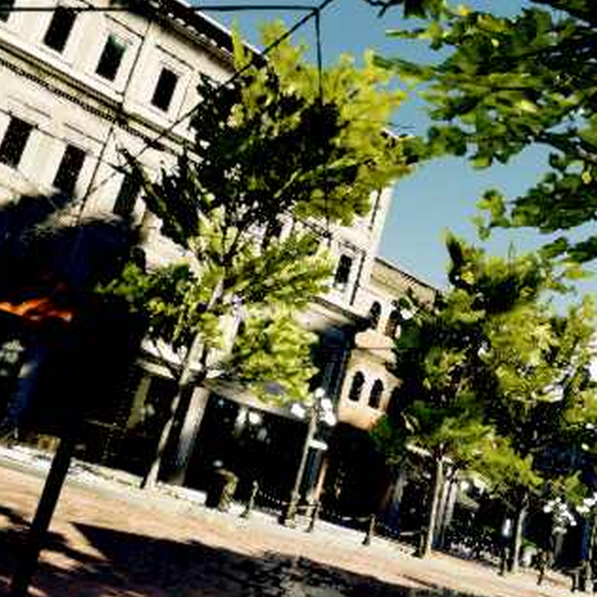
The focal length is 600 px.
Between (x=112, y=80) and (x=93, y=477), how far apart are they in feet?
38.3

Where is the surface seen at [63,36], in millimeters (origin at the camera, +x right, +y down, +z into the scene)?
(-6920, -7601, 17337)

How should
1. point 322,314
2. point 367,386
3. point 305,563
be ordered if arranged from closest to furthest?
point 305,563 → point 322,314 → point 367,386

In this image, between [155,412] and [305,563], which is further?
[155,412]

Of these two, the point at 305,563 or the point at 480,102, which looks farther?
the point at 305,563

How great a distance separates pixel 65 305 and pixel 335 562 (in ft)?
26.3

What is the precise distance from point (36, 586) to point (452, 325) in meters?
14.7

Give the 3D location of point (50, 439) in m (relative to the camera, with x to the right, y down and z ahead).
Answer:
(-6.96, 3.93, 16.17)

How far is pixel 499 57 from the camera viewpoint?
5128mm

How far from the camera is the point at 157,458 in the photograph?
14179mm

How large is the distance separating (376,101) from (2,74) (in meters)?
10.4

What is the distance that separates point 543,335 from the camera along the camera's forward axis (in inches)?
811

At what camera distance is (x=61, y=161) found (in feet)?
55.8

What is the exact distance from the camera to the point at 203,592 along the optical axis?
6.94 meters

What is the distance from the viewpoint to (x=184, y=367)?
48.3ft

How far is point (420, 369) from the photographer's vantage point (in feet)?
62.8

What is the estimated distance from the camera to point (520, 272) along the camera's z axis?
1889cm

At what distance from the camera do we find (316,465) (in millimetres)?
20834

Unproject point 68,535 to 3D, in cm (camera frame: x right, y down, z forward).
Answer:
(-308, 316, 772)

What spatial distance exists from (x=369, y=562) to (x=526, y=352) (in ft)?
27.5

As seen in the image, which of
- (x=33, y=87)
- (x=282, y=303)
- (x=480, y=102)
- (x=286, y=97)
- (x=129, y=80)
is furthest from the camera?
(x=129, y=80)

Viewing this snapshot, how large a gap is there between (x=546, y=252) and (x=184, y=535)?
7.47 meters

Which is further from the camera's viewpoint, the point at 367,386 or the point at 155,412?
the point at 367,386
